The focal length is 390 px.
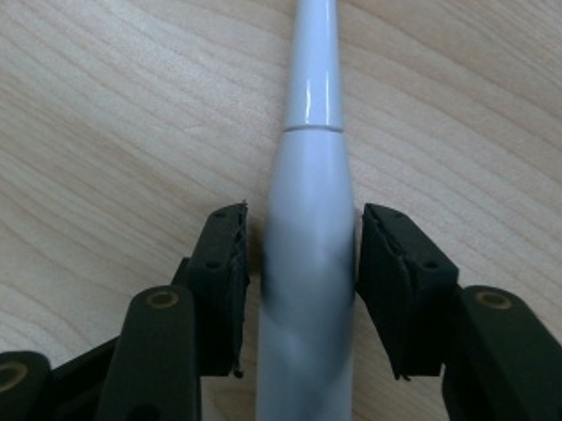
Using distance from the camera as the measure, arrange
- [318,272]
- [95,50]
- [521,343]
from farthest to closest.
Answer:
[95,50] → [318,272] → [521,343]

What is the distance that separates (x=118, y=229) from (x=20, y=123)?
1.62 inches

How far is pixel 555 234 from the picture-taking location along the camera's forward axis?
4.64 inches

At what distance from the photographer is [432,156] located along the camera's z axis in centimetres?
11.5

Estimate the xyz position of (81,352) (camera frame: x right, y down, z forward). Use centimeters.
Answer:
(-5.8, 4.1, 11.1)

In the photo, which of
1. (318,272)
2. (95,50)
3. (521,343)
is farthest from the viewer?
(95,50)

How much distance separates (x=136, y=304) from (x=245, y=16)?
0.285ft

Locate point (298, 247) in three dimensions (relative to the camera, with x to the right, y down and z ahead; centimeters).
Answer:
(0.4, 0.8, 8.4)

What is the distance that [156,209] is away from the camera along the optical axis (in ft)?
0.365

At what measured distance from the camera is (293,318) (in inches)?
3.30

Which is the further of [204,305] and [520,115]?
[520,115]

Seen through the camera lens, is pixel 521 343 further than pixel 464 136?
No

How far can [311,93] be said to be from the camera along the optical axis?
86 mm

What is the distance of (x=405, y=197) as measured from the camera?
115mm

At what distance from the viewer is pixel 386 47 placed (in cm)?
11.4

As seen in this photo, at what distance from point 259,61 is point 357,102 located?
0.102ft

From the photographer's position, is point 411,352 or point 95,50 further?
point 95,50

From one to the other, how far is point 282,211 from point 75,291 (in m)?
0.069

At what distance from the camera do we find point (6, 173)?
4.28 inches

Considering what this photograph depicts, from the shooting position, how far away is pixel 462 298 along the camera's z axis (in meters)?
0.067

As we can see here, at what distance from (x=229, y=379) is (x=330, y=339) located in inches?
1.74

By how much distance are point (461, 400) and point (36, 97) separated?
0.127m

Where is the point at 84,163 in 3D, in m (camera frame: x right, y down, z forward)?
(-0.056, -0.014, 0.110)
